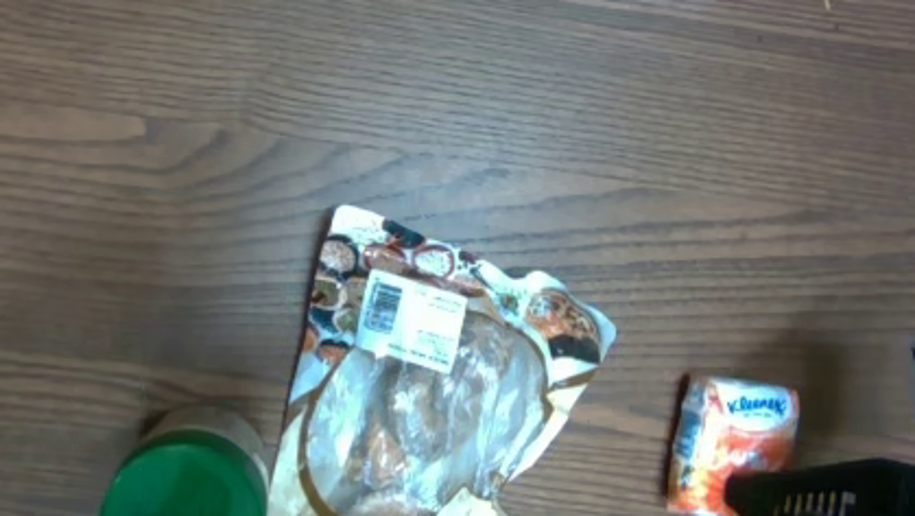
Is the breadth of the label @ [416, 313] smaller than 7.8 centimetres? yes
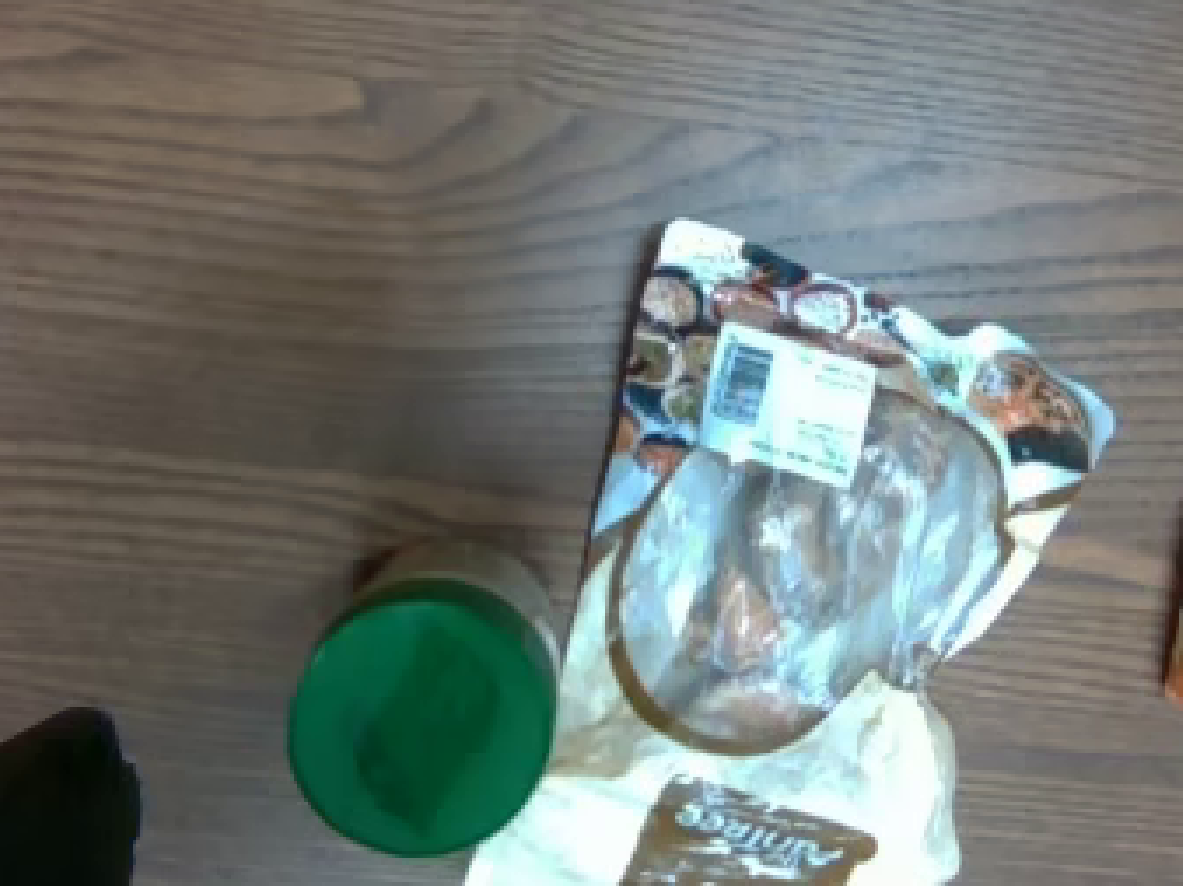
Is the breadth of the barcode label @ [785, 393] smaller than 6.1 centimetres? yes
